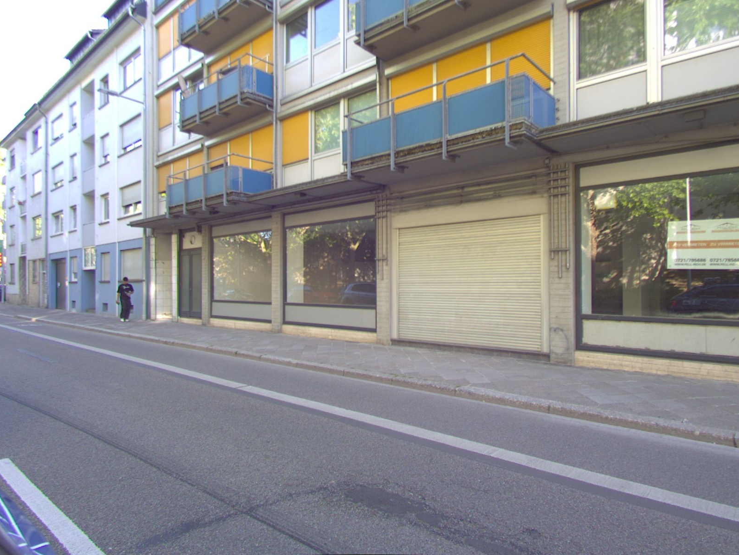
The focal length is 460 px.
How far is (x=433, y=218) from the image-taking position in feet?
32.0

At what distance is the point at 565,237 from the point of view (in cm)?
790

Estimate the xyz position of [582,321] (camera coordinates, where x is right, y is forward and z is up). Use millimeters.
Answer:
(3538, 7688, -707)

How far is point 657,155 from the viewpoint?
23.2 feet

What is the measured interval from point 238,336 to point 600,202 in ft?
31.4

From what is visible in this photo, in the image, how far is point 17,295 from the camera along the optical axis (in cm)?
3421

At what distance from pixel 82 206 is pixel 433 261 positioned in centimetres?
2272

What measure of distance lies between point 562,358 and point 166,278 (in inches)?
627

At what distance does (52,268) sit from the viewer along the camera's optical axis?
28681mm

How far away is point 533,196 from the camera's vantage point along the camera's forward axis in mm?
8354

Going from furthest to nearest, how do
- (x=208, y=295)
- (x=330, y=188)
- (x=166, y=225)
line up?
(x=166, y=225) → (x=208, y=295) → (x=330, y=188)

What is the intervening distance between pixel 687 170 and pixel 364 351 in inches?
253

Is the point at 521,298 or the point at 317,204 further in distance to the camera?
the point at 317,204

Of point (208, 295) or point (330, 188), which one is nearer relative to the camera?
point (330, 188)

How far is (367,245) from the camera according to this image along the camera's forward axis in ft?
72.0

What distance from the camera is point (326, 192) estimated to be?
36.5 feet

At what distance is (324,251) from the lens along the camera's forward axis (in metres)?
19.8

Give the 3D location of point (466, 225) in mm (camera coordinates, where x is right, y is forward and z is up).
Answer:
(1946, 9245, 1006)

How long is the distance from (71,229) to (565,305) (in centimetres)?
2725

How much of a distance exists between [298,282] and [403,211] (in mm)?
4615

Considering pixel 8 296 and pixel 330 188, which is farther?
pixel 8 296

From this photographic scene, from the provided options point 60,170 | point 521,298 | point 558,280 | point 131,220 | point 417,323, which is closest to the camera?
point 558,280

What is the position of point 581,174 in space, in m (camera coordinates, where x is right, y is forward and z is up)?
(3.58, 7.77, 1.68)
